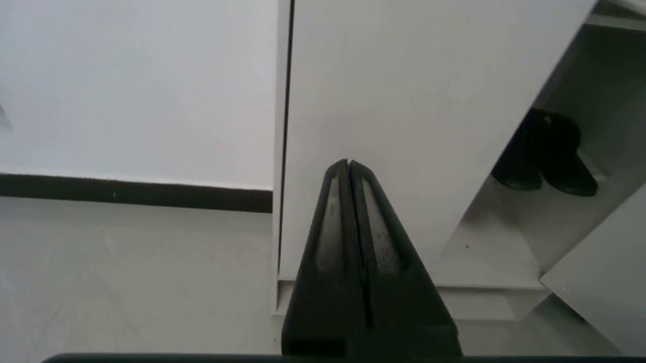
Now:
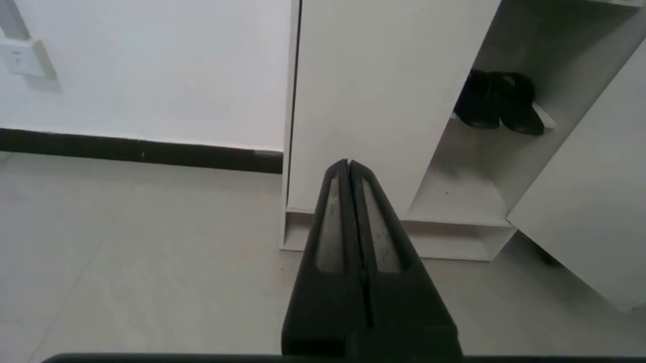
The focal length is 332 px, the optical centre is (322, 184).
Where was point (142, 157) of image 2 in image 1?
[114, 198]
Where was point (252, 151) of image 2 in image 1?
[238, 190]
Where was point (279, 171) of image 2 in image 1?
[269, 212]
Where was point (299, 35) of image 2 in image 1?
[282, 94]
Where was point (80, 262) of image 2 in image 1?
[29, 338]
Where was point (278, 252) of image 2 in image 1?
[269, 318]
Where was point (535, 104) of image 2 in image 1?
[580, 151]
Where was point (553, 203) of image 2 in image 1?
[605, 274]
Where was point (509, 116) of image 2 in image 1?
[549, 169]
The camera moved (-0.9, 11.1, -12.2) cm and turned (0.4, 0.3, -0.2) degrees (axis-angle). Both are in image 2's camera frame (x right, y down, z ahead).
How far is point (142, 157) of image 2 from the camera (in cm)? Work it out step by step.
Match in image 1: (114, 198)
Lens distortion: small
Corrected for the turn = (114, 198) rotated by (-0.4, -0.3, 0.2) degrees = (111, 200)
Shift in y = 200 - 157 = 43 px
Pixels from centre = 200 - 184 = 16 px
Depth = (focal length * move down - pixels from centre * move ahead) / shift = (332 * 11.1 - 16 * (-12.2)) / 43 = (3685.2 - (-195.2)) / 43 = 3880.4 / 43 = 90.2 cm
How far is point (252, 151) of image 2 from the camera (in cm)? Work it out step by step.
Match in image 1: (238, 190)
Lens distortion: small
Corrected for the turn = (238, 190) rotated by (-0.4, -0.3, 0.2) degrees = (236, 192)
Shift in y = 192 - 151 = 41 px
Pixels from centre = 192 - 184 = 8 px
Depth = (focal length * move down - pixels from centre * move ahead) / shift = (332 * 11.1 - 8 * (-12.2)) / 41 = (3685.2 - (-97.6)) / 41 = 3782.8 / 41 = 92.3 cm
